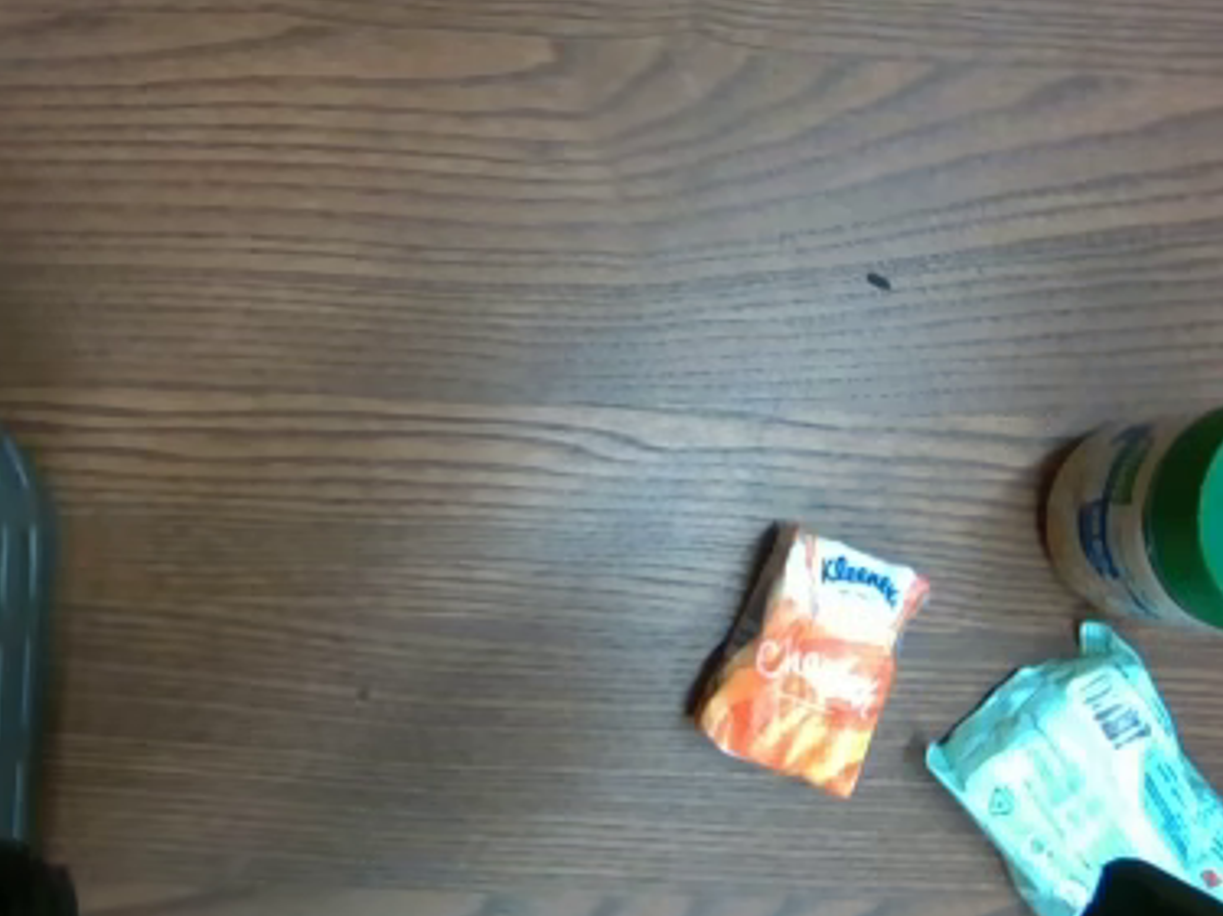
### Suppose the orange tissue pack gets flicked horizontally so it crosses the whole picture before leaving. Does it go left or right?
left

### Tapping the orange tissue pack on its right edge sends it which way, toward the centre or away from the centre of the image?
toward the centre

